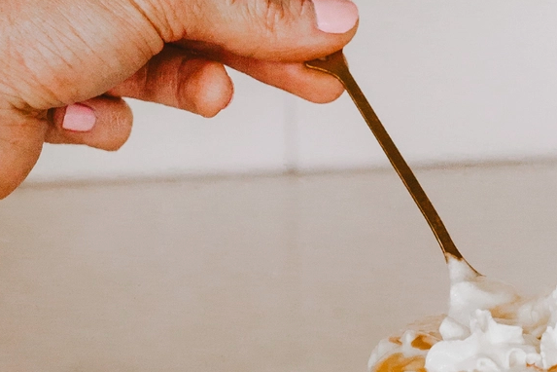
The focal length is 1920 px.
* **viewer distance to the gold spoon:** 50 cm
